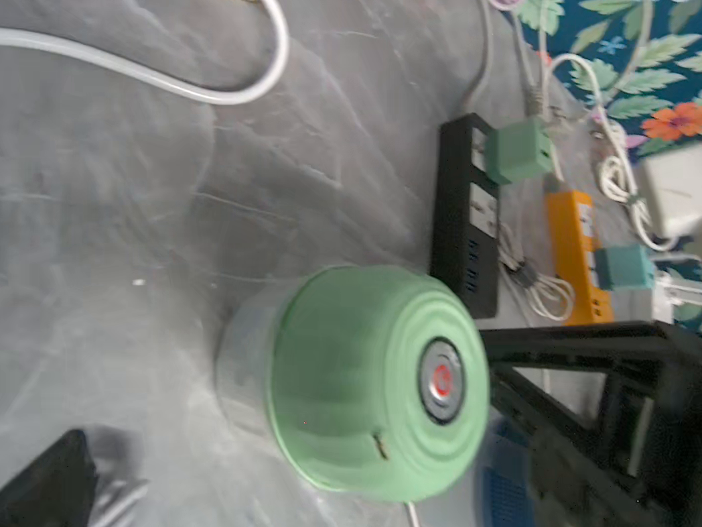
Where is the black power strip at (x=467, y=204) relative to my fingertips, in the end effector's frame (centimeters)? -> Move 11.7 centimeters to the right, 7.5 centimeters down and 24.9 centimeters forward.
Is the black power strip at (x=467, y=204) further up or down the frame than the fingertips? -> In the frame, the black power strip at (x=467, y=204) appears further up.
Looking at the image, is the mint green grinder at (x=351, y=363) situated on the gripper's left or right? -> The mint green grinder at (x=351, y=363)? right.
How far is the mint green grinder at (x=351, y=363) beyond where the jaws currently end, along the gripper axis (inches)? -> 1.7 inches or so.
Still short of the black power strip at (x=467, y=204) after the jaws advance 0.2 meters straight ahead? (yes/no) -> Yes.
